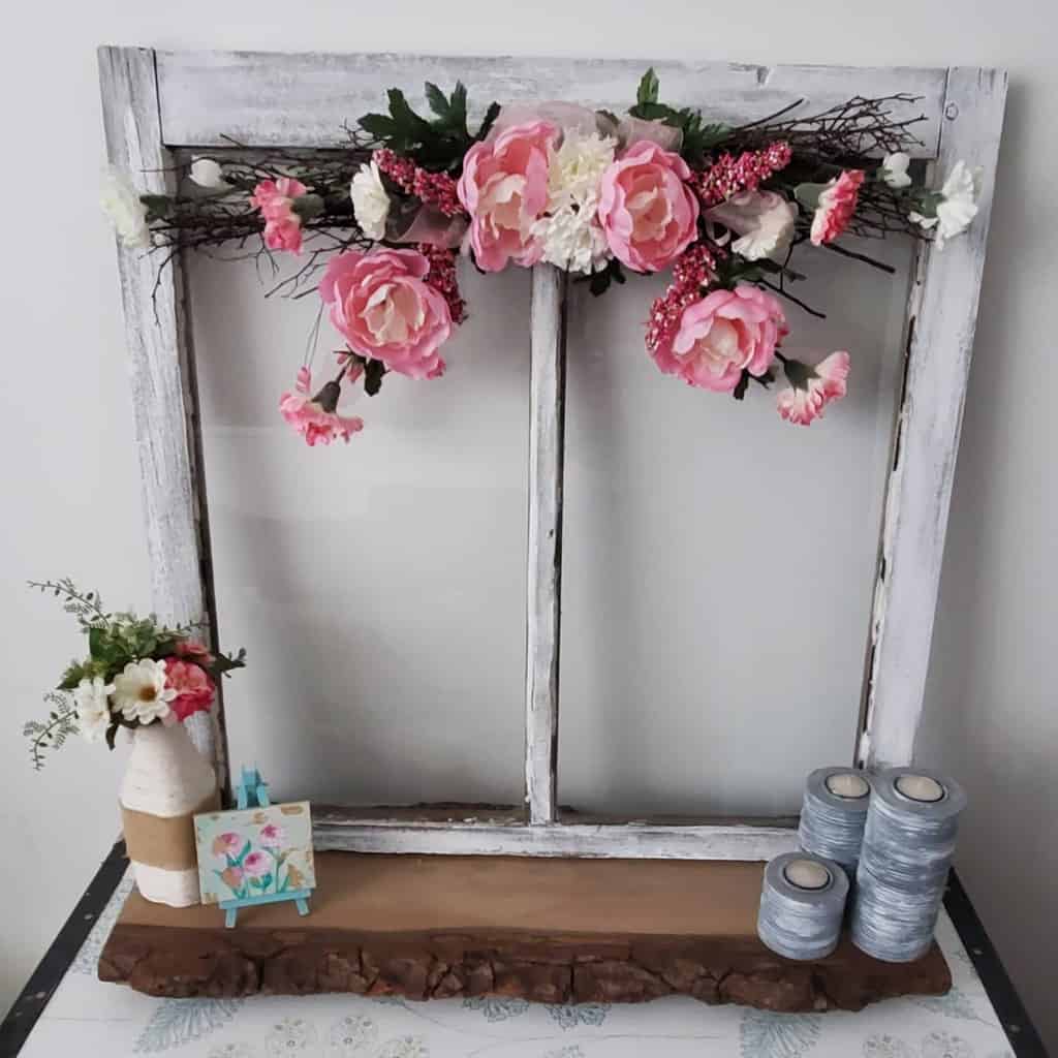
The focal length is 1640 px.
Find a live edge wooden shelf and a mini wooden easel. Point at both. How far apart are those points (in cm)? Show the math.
Live edge wooden shelf: pixel (499, 935), depth ≈ 128.2 cm
Mini wooden easel: pixel (260, 800), depth ≈ 128.6 cm
Offset across the image ≈ 21.5 cm
Depth offset = 128.6 − 128.2 = 0.4 cm
Total distance = √(offset across the image² + depth offset²) = √(21.5² + 0.4²) = 21.5 cm
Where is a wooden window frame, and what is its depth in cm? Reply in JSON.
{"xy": [727, 91], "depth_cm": 121.1}
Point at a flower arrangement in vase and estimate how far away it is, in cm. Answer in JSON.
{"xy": [155, 715], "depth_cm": 123.6}
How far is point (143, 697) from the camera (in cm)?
124.2
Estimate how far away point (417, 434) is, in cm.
131.8
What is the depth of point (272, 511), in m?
1.345
